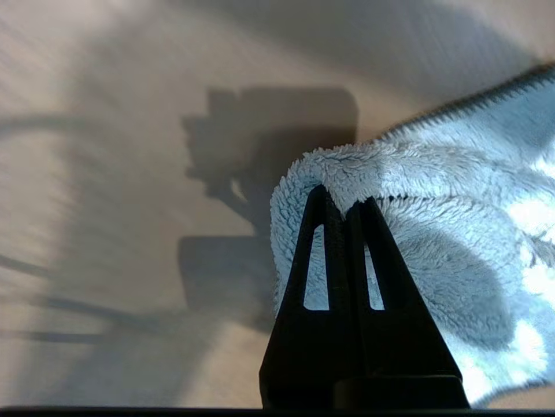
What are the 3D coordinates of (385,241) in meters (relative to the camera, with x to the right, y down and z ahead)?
(0.031, 0.010, 0.105)

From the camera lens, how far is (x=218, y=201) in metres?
0.155

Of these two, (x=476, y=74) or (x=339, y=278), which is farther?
(x=476, y=74)

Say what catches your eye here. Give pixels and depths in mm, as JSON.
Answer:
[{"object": "cloth", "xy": [457, 231], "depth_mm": 149}]

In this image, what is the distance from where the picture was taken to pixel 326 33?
0.127m

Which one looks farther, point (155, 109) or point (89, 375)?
point (89, 375)

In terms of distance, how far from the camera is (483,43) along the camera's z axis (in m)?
0.126

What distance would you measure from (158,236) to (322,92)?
90 millimetres

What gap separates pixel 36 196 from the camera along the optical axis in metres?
0.156

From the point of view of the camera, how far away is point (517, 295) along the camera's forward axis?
0.162 m

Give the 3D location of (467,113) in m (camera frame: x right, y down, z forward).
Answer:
(0.073, -0.036, 0.138)

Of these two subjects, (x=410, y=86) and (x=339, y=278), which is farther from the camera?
(x=410, y=86)

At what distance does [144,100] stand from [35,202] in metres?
0.064

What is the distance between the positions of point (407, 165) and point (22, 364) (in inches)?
8.21

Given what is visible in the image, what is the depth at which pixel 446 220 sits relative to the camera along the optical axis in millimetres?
147

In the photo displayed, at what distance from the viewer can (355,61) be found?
130 millimetres

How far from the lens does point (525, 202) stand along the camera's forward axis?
0.149 metres
